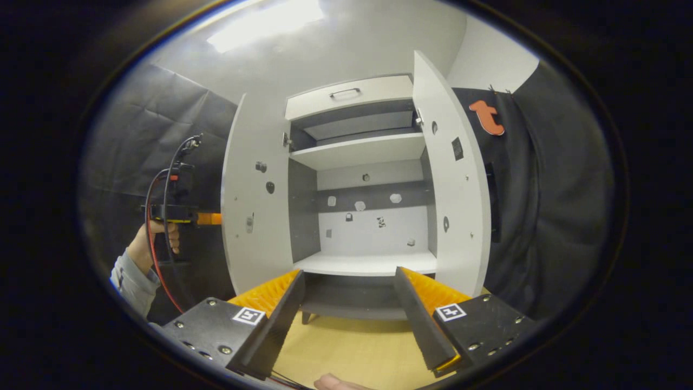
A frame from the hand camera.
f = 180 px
1. Could you estimate how far the shoe cabinet near <363, 262> is from the camera?
Approximately 0.621 m.
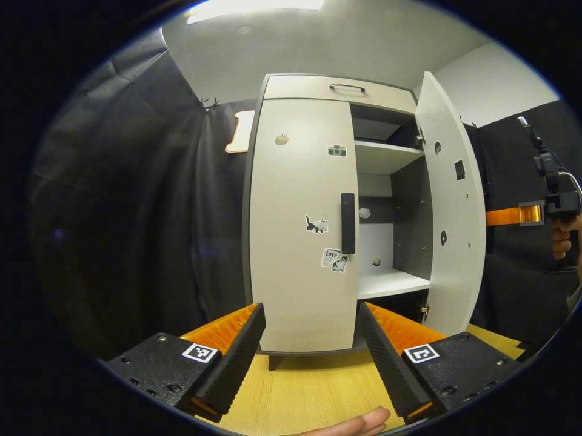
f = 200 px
2. Could you estimate how far the shoe cabinet near <313, 212> is from the camera?
Approximately 0.422 m.
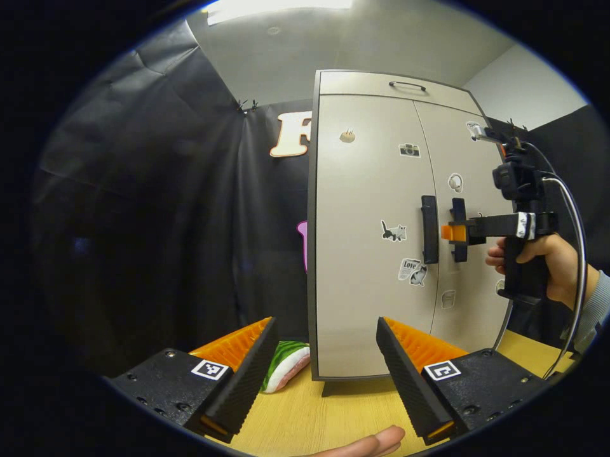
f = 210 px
3. Could you estimate how far the beige shoe cabinet near <366, 254> is from the camera?
Approximately 0.364 m.
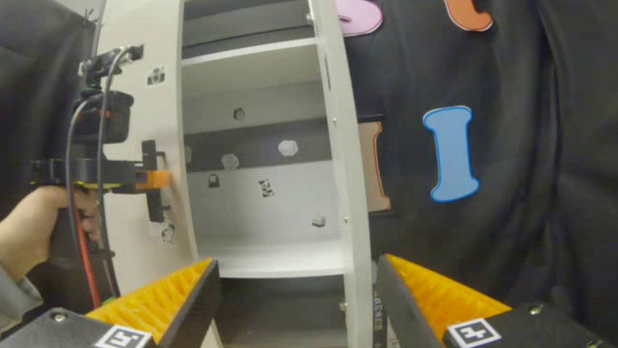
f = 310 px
4. Could you estimate how far the surface at <527, 276> is from the camera?
Approximately 0.814 m.
